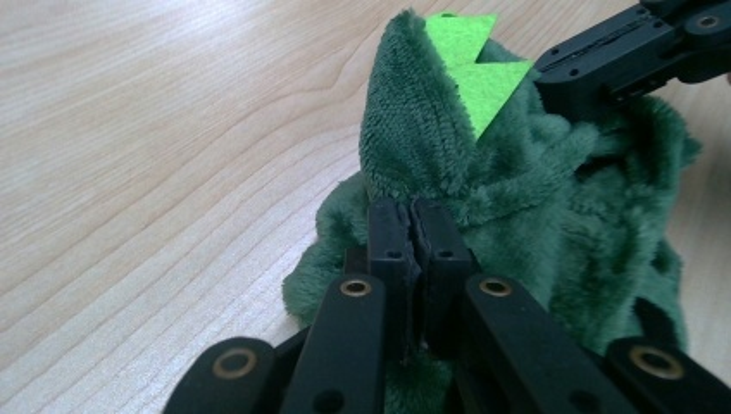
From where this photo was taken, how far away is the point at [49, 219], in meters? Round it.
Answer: 0.14 m
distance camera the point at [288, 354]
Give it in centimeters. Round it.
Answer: 7 cm
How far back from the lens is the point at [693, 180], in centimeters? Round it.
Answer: 22 cm
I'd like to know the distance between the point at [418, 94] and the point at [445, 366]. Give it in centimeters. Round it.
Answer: 7 cm
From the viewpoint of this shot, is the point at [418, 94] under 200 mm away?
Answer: yes
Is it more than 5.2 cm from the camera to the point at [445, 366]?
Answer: yes
